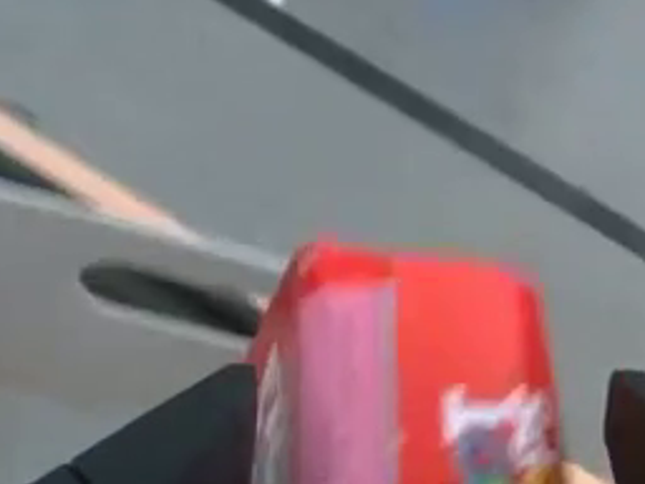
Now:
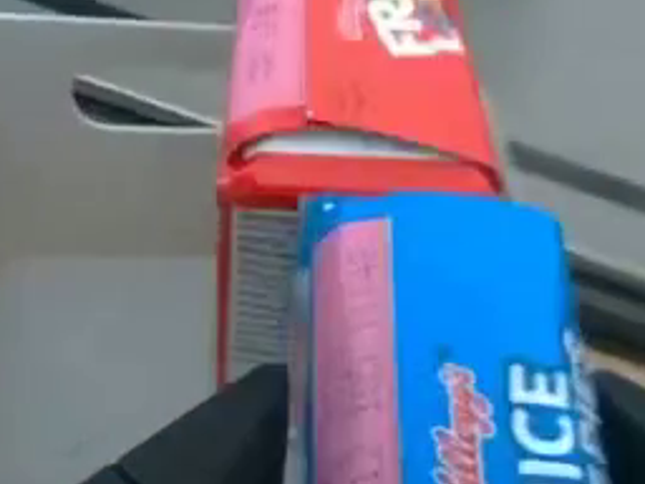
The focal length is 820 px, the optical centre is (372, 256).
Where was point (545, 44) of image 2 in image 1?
[590, 67]
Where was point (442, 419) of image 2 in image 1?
out of view
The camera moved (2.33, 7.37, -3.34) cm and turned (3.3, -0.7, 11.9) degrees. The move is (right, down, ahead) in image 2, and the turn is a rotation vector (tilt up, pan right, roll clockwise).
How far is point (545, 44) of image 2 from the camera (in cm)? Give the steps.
In image 1: (590, 67)
Lens distortion: small
Corrected for the turn = (590, 67) rotated by (-3.3, 0.7, -11.9) degrees = (559, 74)
Shift in y = 74 - 44 = 30 px
Pixels from centre = 74 - 256 = -182 px
Depth = (focal length · move down - pixels from centre · move ahead) / shift = (820 · 7.37 - (-182) · (-3.34)) / 30 = (6043.4 - 607.88) / 30 = 5435.52 / 30 = 181.2 cm
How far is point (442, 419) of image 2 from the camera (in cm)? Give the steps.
In image 1: out of view, so can't triangulate
Depth by eye ≈ 8.5 cm
